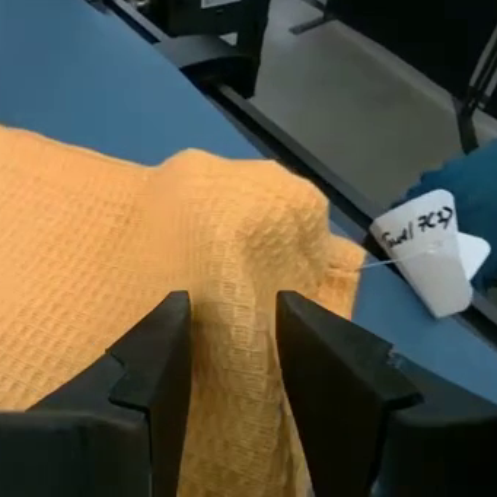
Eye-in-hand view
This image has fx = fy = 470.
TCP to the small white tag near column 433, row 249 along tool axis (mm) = 21
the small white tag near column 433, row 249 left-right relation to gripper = right
